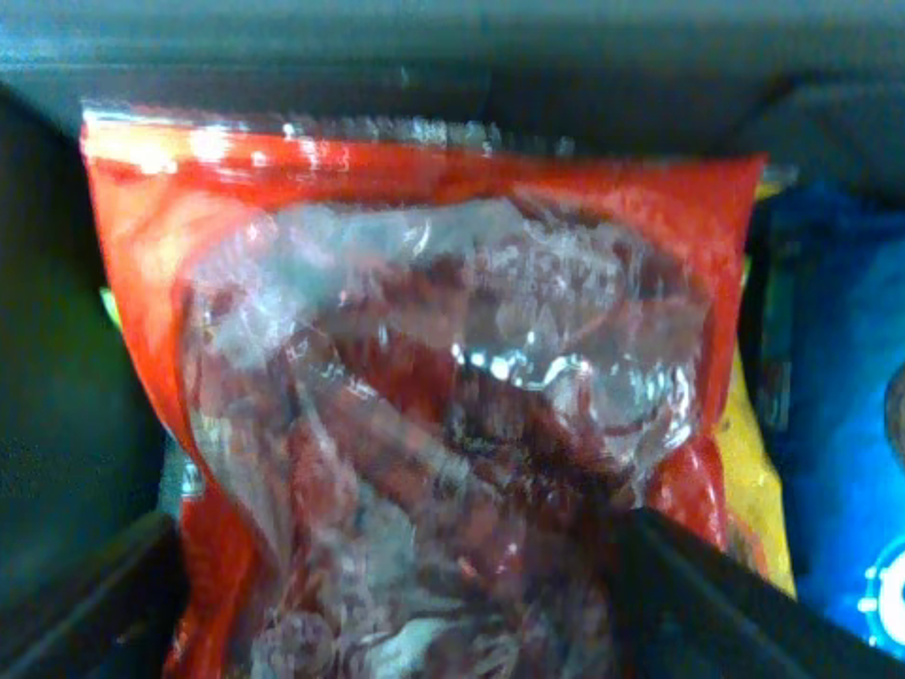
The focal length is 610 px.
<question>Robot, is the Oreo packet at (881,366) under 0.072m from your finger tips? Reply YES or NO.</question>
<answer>NO</answer>
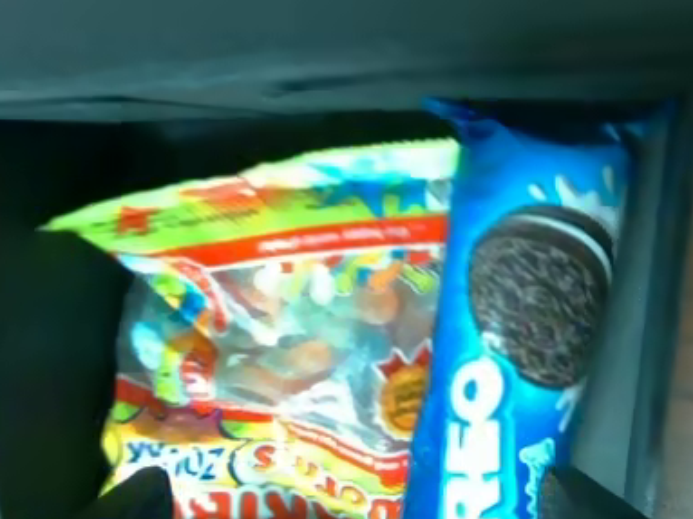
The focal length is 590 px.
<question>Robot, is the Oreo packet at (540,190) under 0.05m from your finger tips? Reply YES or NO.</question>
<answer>NO</answer>
